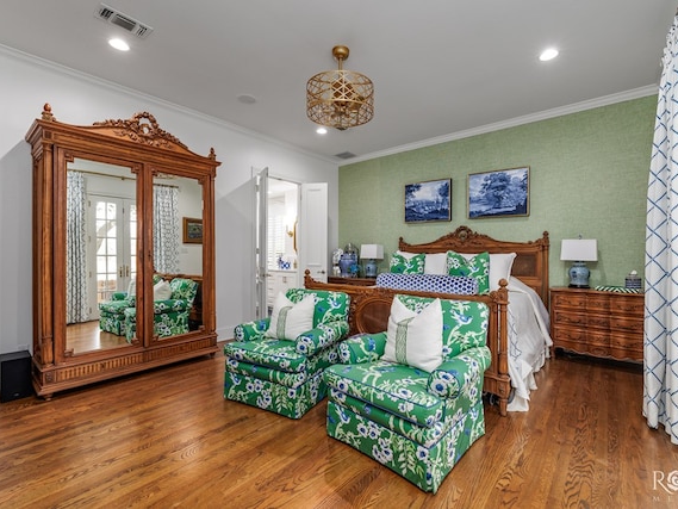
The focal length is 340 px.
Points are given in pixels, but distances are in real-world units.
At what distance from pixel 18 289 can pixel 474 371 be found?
12.2 feet

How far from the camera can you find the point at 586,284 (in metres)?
3.58

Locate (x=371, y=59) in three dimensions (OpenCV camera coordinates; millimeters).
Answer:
(276, -1655, 2899)

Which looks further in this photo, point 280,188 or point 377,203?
point 280,188

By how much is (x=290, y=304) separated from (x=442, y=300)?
4.16 feet

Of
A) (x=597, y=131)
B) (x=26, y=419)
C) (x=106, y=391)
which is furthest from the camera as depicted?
(x=597, y=131)

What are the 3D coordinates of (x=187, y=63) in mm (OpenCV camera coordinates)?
(-1323, -1672, 3057)

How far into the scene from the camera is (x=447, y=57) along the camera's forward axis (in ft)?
9.42

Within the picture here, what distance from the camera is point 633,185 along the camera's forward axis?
136 inches

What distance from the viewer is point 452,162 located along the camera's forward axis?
4.75 m

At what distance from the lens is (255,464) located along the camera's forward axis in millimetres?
1938

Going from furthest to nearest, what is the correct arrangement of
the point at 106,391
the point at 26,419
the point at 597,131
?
the point at 597,131 > the point at 106,391 > the point at 26,419

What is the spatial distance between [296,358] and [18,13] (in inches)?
122

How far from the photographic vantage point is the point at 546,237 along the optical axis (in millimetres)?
3958

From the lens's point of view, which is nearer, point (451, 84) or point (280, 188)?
point (451, 84)

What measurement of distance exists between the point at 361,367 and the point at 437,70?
8.73ft

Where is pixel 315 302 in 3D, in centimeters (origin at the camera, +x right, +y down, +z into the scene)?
(-20, 40, 287)

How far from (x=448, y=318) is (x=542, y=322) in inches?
77.5

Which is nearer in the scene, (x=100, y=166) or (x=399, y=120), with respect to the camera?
(x=100, y=166)

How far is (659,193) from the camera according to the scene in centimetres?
223

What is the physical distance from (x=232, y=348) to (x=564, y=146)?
4104 millimetres

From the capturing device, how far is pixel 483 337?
87.7 inches

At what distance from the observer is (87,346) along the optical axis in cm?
302
